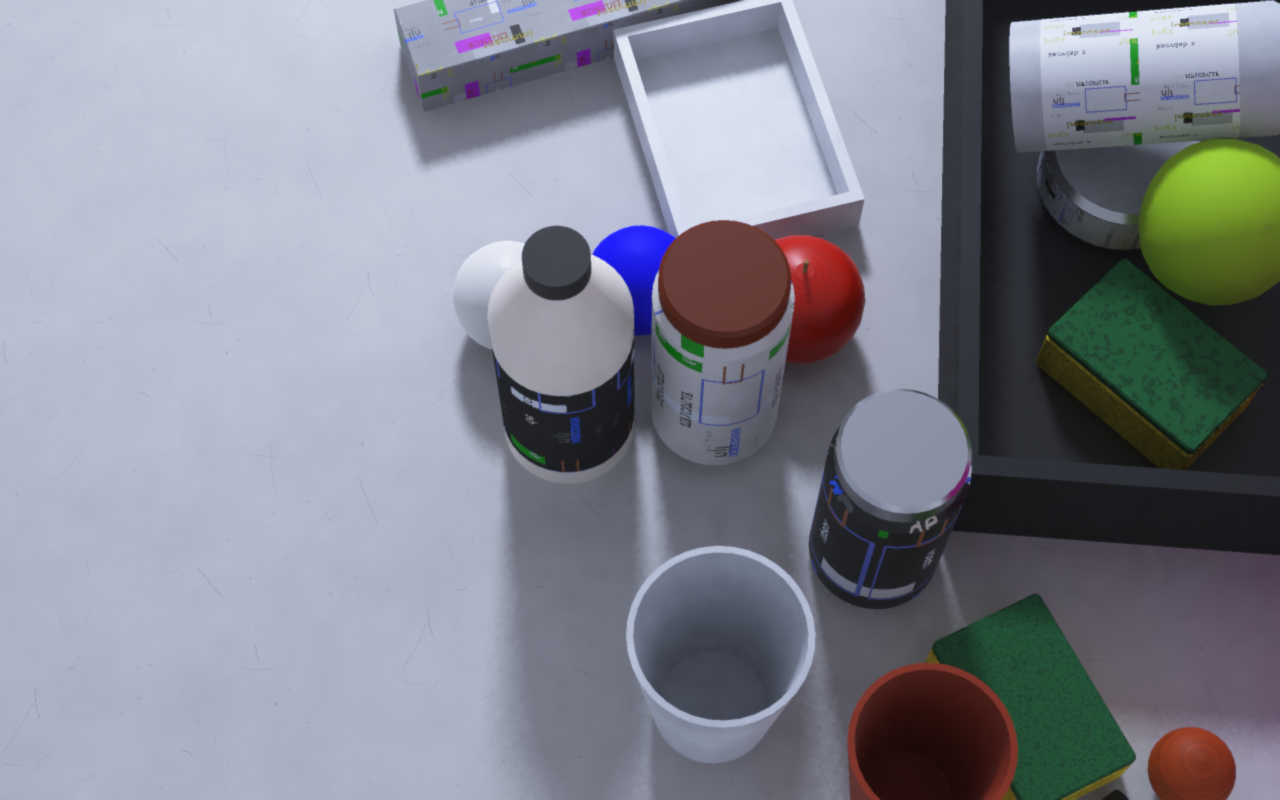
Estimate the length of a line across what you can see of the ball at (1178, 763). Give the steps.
Real size ~ 3.8 cm
Edge pixels: (1148, 763), (1234, 763)
Size in pixels = 1234 - 1148 = 86 px
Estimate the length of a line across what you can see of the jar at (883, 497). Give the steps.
Real size ~ 6.2 cm
Edge pixels: (821, 482), (957, 516)
Size in pixels = sqrt((957 - 821)**2 + (516 - 482)**2) = 140 px
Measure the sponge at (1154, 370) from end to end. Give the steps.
Real size ~ 9.5 cm
Edge pixels: (1075, 304), (1224, 429)
Size in pixels = sqrt((1224 - 1075)**2 + (429 - 304)**2) = 194 px
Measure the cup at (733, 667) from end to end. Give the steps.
Real size ~ 8.9 cm
Edge pixels: (685, 552), (762, 736)
Size in pixels = sqrt((762 - 685)**2 + (736 - 552)**2) = 199 px
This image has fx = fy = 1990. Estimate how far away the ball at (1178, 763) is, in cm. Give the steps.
Distance from the camera = focal length * real size / size in pixels = 1990 * 3.8 / 86 = 87.9 cm
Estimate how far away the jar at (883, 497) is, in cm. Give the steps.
Distance from the camera = focal length * real size / size in pixels = 1990 * 6.2 / 140 = 88.1 cm
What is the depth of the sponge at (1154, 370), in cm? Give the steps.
Distance from the camera = focal length * real size / size in pixels = 1990 * 9.5 / 194 = 97.4 cm
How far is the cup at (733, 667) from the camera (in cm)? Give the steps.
Distance from the camera = focal length * real size / size in pixels = 1990 * 8.9 / 199 = 89.0 cm
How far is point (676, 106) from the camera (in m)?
1.09
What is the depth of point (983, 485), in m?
0.94
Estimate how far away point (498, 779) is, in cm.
94.2
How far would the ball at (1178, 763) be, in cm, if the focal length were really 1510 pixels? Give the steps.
Distance from the camera = focal length * real size / size in pixels = 1510 * 3.8 / 86 = 66.7 cm
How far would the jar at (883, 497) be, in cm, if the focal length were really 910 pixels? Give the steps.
Distance from the camera = focal length * real size / size in pixels = 910 * 6.2 / 140 = 40.3 cm
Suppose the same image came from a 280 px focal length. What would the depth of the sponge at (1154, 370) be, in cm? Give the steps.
Distance from the camera = focal length * real size / size in pixels = 280 * 9.5 / 194 = 13.7 cm
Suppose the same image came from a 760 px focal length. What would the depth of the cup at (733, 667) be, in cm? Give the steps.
Distance from the camera = focal length * real size / size in pixels = 760 * 8.9 / 199 = 34.0 cm
